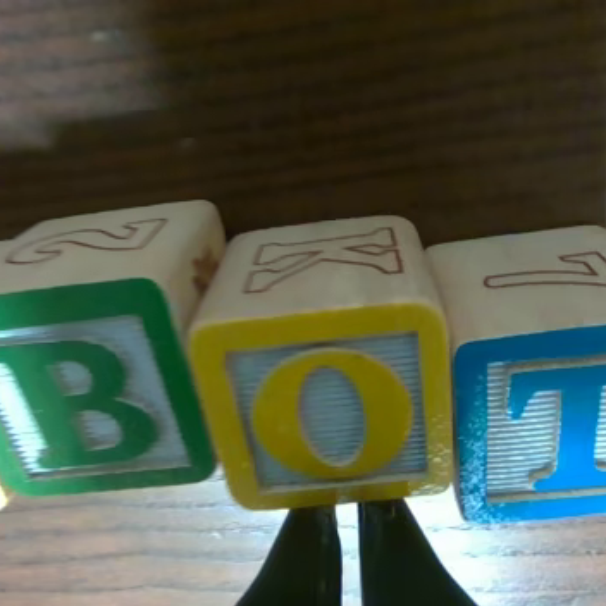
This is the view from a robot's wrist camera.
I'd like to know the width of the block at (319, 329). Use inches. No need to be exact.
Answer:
1
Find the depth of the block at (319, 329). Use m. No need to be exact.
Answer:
0.06
